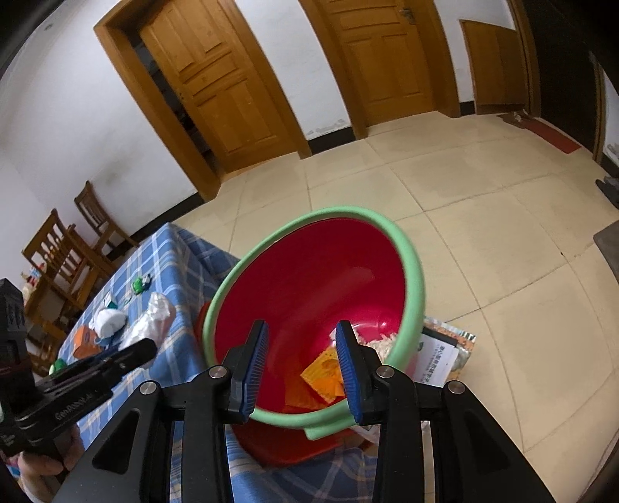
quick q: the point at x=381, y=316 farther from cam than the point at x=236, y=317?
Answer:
Yep.
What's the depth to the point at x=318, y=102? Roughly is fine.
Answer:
1.4 meters.
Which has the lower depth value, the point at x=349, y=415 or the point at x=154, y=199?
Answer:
The point at x=349, y=415.
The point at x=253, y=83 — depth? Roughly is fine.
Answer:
1.4 meters.
